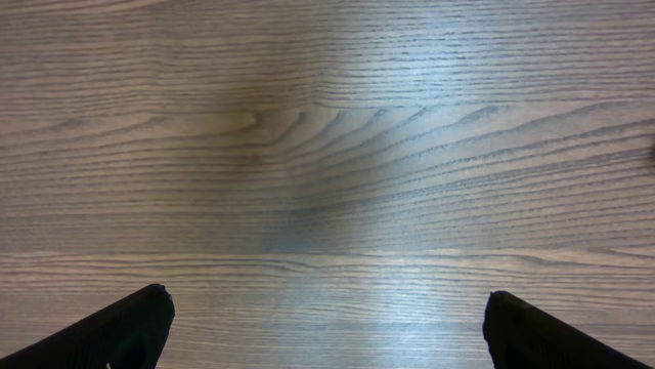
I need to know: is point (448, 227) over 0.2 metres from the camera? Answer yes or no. yes
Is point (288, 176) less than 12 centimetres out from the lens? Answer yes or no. no
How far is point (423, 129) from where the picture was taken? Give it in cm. 26.0 centimetres from the camera.
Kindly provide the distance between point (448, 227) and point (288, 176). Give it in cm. 14.1 centimetres or so.
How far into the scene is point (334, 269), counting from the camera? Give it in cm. Somewhere near 29.5 centimetres.
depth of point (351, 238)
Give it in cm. 28.6 centimetres, roughly.
